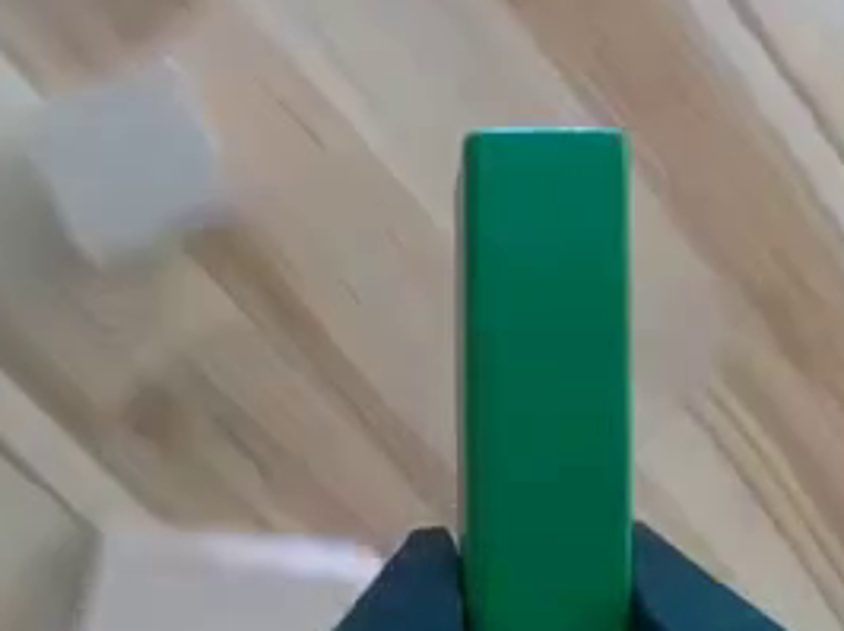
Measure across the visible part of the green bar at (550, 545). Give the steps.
Actual size ≈ 1.3 cm
Endpoints: (461, 545), (629, 545)
Apparent size = 629 − 461 = 168 px
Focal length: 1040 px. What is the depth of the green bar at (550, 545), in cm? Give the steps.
Distance from the camera = focal length × actual size ÷ apparent size = 1040 × 1.3 ÷ 168 = 8.0 cm
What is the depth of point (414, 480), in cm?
23.4
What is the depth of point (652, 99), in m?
0.239
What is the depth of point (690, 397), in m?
0.249
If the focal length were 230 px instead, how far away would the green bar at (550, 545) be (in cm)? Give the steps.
Distance from the camera = focal length × actual size ÷ apparent size = 230 × 1.3 ÷ 168 = 1.8 cm
